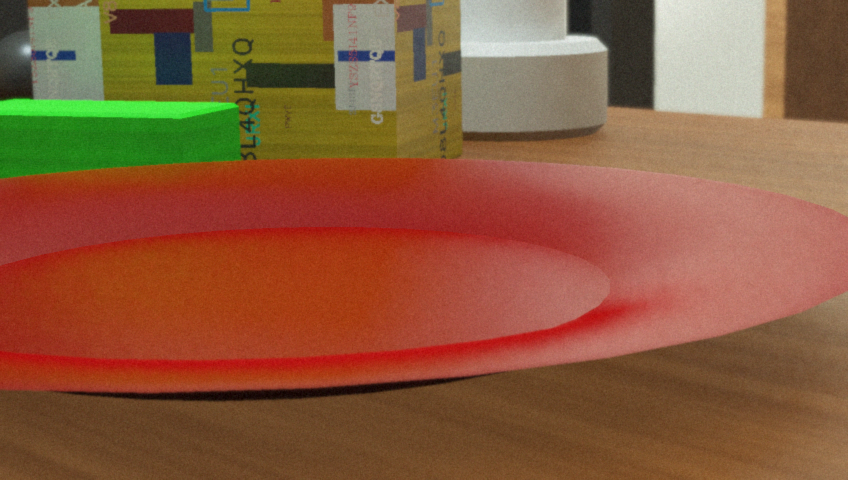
**distance camera the spot at pixel 577,3**
158.1 cm

**Camera distance of the spot at pixel 662,287?**
26.5 cm

**How far from the camera would you say the spot at pixel 770,420 is?**
21.6 cm

**Which of the spot at pixel 550,249 and the spot at pixel 471,135 is at the front, depth-wise?**
the spot at pixel 550,249

**I wonder if the spot at pixel 493,239 is further away from the camera than the spot at pixel 77,352.**
yes

**distance the spot at pixel 77,352 and the spot at pixel 471,135**
32.4 cm

**Please determine how far apart the spot at pixel 770,420 and the spot at pixel 577,3 are.**
139.6 cm

